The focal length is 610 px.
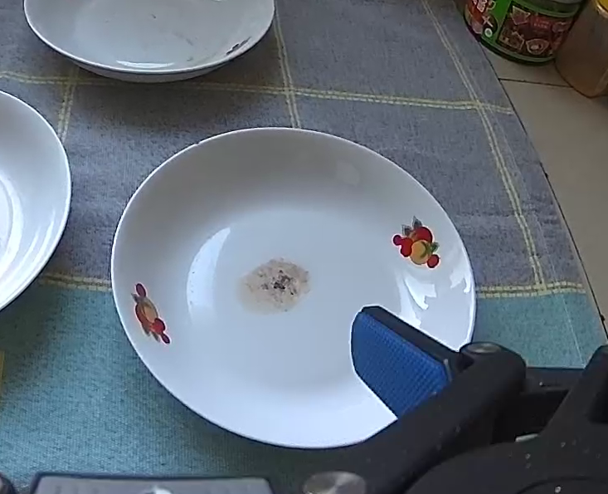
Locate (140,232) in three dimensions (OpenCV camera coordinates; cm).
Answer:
(-7.9, -0.6, 29.3)

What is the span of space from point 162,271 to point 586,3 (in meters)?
0.414

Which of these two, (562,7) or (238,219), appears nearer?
(238,219)

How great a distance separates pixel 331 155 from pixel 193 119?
0.308 feet

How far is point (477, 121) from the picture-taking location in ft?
1.423

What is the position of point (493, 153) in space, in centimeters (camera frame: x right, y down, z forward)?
(13.6, -6.1, 41.8)

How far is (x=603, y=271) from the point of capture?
1.248 ft

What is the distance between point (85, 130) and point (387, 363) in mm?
288

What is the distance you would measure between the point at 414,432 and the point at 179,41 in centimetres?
39.0

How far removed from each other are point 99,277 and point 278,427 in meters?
0.119

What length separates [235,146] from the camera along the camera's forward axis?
0.333 metres

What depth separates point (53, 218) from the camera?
0.284 meters

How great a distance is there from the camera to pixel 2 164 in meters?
0.313

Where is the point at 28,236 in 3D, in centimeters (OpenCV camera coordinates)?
(-13.8, -0.4, 29.0)

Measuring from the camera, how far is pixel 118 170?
0.342m

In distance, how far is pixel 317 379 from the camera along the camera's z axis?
0.292 m

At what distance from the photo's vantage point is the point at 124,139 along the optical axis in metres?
0.356

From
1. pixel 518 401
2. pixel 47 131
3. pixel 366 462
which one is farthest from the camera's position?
pixel 47 131

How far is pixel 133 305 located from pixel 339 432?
108mm

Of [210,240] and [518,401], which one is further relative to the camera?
[210,240]

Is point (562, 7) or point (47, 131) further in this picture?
point (562, 7)

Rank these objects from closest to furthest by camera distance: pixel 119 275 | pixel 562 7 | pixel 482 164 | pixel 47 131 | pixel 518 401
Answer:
pixel 518 401
pixel 119 275
pixel 47 131
pixel 482 164
pixel 562 7

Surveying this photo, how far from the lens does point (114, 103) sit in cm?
37.2
